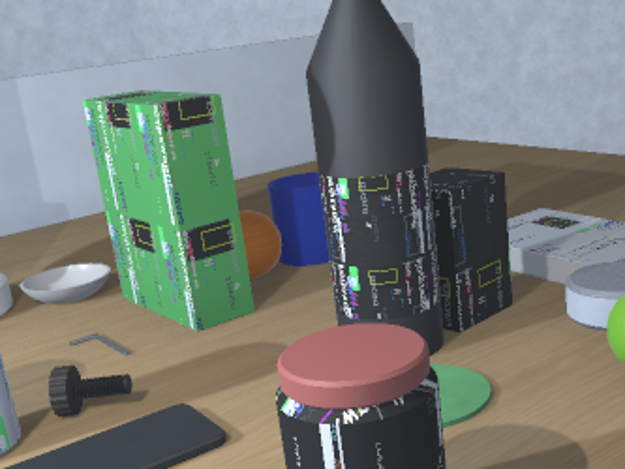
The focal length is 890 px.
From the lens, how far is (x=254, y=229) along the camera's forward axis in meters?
0.946

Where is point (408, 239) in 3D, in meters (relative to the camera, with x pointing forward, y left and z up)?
(0.685, -0.074, -0.004)

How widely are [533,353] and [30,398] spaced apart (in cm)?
40.9

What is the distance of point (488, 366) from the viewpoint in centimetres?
68.1

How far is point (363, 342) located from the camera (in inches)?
18.19

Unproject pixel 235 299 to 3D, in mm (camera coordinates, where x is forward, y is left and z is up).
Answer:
(861, 73, -62)

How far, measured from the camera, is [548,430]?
57.3 cm

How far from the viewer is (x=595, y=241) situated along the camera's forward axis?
87.1 cm

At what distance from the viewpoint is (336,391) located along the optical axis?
41.9 cm

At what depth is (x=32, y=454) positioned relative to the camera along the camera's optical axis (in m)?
0.645

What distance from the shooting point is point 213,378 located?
73.4cm

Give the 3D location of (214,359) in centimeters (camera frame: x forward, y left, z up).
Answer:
(77.2, 8.3, -10.7)

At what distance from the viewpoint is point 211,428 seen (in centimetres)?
62.7
